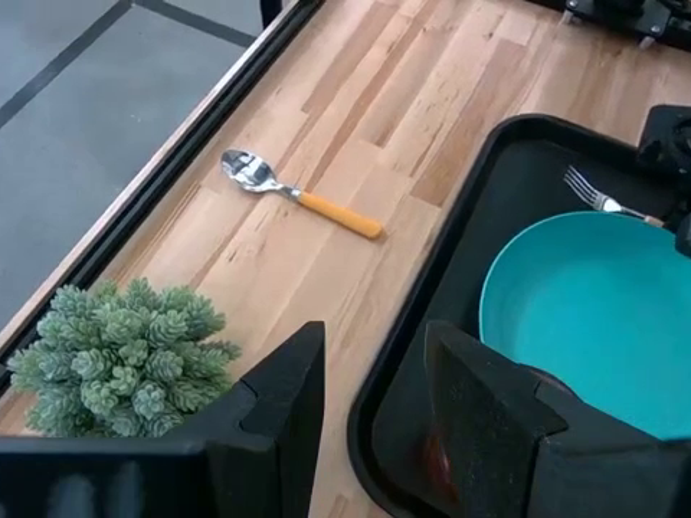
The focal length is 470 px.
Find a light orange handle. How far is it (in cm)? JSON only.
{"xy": [317, 203], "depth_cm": 50.4}
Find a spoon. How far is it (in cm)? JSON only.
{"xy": [246, 170], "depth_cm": 51.6}
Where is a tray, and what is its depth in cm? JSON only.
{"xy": [516, 193], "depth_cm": 51.7}
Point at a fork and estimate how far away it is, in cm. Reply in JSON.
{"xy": [589, 194], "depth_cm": 51.4}
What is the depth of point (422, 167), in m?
0.533
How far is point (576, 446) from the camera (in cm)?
5.4
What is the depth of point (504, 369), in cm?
8.0
